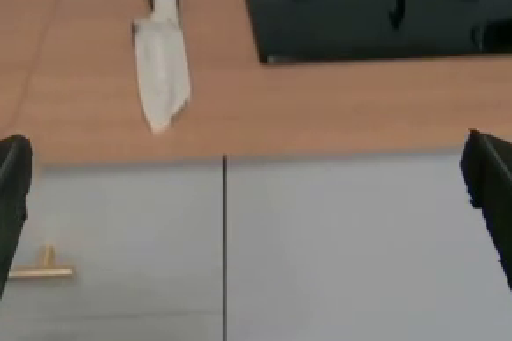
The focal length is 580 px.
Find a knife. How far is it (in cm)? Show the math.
Position in the image: (160, 46)
Edges: (133, 50), (186, 44)
Size in pixels = √((186 - 133)² + (50 - 44)²) = 53 px
Physical size ≈ 4.4 cm
Distance from the camera = focal length × physical size / size in pixels = 580 × 4.4 / 53 = 48.2 cm
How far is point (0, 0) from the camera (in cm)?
58.6
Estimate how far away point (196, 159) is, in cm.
41.6
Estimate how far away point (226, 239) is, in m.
0.508
